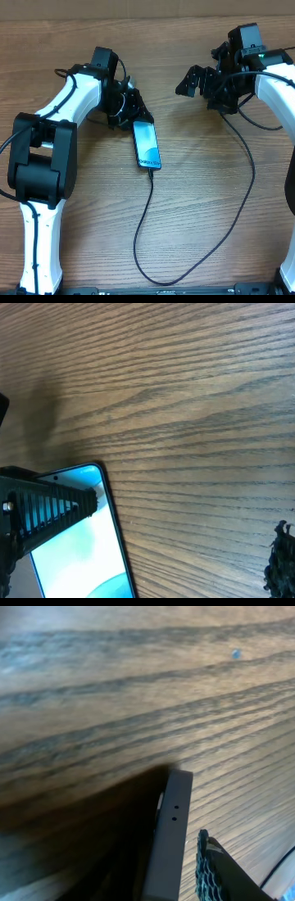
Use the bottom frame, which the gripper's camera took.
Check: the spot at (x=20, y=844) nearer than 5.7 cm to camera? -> No
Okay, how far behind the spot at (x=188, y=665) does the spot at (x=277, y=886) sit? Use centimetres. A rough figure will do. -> 36
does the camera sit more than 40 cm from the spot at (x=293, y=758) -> No
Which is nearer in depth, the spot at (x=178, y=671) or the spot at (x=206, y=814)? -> spot at (x=178, y=671)
